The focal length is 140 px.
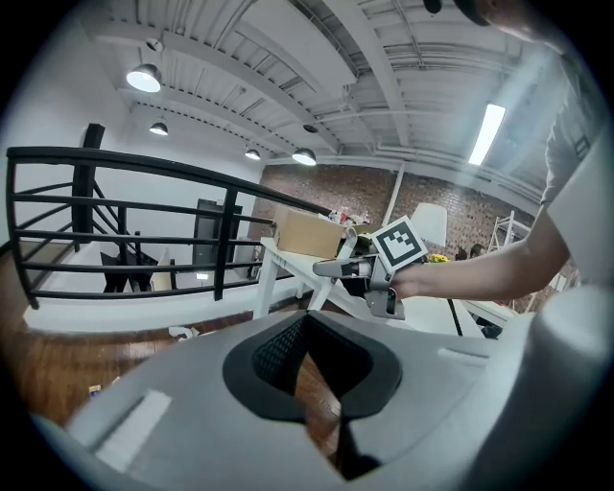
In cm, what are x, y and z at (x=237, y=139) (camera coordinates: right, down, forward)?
(-272.8, -394.6, 466.2)

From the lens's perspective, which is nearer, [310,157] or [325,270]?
[325,270]

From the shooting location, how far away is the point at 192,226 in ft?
15.153

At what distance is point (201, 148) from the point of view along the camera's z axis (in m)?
3.909

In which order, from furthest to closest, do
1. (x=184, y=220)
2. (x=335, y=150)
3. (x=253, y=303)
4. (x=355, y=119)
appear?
1. (x=184, y=220)
2. (x=335, y=150)
3. (x=355, y=119)
4. (x=253, y=303)

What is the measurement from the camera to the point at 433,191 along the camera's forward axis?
2.295 meters

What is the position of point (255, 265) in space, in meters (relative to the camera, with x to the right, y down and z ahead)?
(-0.417, 0.200, 1.122)

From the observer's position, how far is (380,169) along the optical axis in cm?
302.3

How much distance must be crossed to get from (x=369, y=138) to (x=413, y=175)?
3.982ft

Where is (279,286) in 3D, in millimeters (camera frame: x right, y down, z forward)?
(-278, 462, 1402)

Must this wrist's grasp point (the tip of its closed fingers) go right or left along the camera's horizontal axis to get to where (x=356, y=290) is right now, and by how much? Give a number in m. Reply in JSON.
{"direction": "right", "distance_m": 0.092}

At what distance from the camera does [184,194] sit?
159.80 inches

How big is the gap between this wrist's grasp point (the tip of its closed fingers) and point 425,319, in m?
0.350

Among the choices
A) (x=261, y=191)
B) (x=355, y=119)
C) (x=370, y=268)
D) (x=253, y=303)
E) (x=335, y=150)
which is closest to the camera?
(x=370, y=268)

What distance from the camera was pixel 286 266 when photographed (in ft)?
1.696

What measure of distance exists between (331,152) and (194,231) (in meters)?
5.605

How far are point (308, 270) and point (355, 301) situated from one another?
6.06 inches

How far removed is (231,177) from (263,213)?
541.5 centimetres

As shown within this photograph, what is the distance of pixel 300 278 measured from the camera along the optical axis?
476 millimetres

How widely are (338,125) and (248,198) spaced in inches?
187.40

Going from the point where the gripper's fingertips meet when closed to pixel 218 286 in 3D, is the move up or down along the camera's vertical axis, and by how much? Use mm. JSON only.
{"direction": "down", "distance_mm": 281}

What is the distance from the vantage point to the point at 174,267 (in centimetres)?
67.9

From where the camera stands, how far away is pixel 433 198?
2.304 metres

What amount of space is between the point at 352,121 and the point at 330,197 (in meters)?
2.027

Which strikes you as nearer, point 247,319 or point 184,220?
point 247,319

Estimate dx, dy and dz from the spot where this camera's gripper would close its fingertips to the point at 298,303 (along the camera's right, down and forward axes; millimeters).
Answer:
(-97, 605, 1324)

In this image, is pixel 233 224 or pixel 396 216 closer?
pixel 396 216
